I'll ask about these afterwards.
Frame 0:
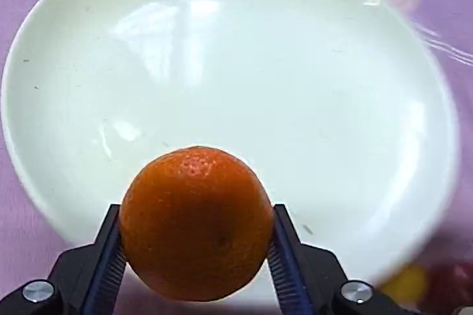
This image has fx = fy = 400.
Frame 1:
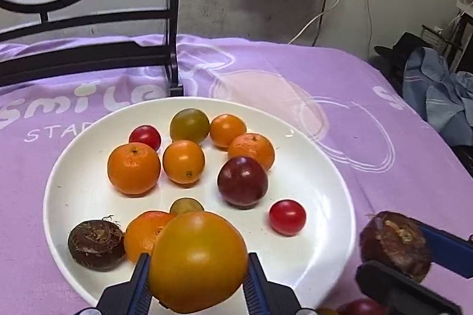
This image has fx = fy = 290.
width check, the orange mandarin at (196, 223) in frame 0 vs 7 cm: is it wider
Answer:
No
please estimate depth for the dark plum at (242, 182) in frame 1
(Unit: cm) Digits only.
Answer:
22.8
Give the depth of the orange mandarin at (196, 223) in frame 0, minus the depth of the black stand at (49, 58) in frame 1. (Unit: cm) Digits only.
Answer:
-24.0
